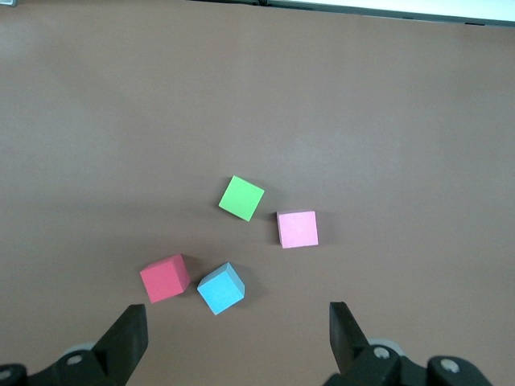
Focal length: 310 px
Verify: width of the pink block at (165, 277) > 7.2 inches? no
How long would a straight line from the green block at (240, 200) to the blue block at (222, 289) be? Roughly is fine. approx. 6 inches
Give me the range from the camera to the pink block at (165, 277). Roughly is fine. approx. 21 inches
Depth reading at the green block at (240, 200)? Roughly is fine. approx. 21 inches
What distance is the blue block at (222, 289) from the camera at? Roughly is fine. approx. 21 inches
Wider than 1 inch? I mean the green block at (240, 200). yes
